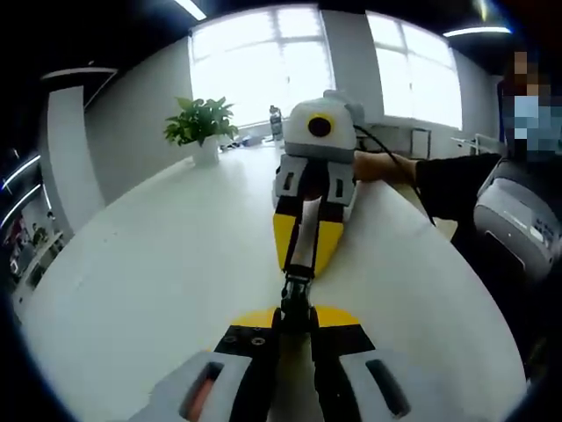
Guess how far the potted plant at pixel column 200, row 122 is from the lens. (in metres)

0.697

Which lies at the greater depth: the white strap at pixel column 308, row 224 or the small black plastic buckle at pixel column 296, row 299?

white strap

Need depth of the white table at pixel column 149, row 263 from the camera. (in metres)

0.195

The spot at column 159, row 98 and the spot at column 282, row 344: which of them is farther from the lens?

spot at column 159, row 98

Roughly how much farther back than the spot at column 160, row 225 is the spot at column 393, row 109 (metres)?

1.600

